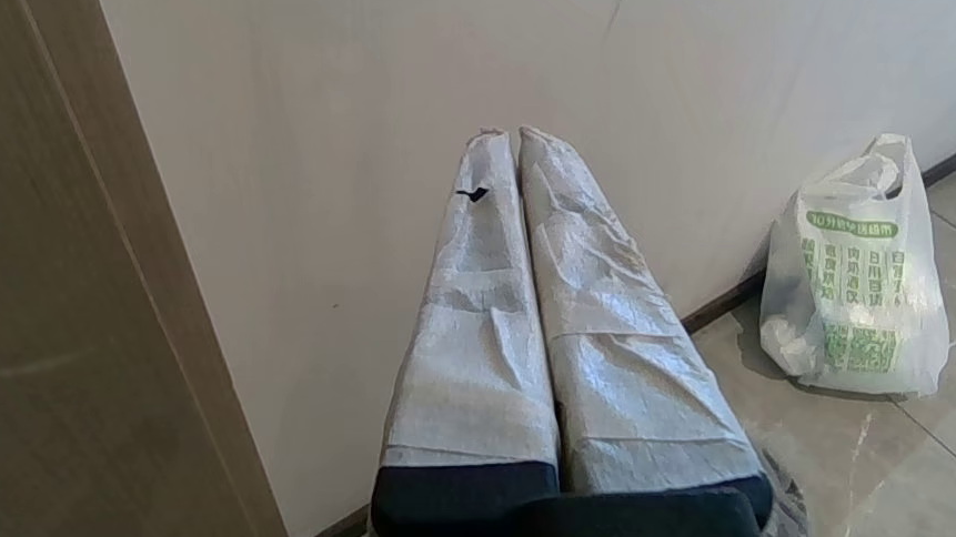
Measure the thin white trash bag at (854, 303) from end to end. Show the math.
Physical size ≈ 32.6 cm
Opposite edges: (854, 159), (854, 391)
Size in pixels = 391 - 159 = 232 px
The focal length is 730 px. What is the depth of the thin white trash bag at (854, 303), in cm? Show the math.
Depth = focal length × physical size / size in pixels = 730 × 32.6 / 232 = 102.6 cm
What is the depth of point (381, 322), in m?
0.631
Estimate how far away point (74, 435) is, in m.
0.261
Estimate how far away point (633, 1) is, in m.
0.555
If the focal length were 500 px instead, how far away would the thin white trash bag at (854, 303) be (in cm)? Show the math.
Depth = focal length × physical size / size in pixels = 500 × 32.6 / 232 = 70.3 cm
